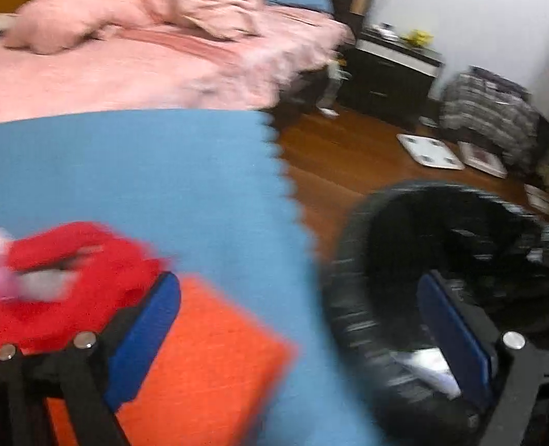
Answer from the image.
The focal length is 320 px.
* **red cloth (x, y):** <77, 281>
* **pink bed position in the image:** <144, 60>
* **deeper of pixel <498, 259> and pixel <238, 88>:** pixel <238, 88>
* **pixel <171, 400> distance from viewpoint (inches):** 6
* **depth to the blue mat seen at <118, 173> (inches):** 12
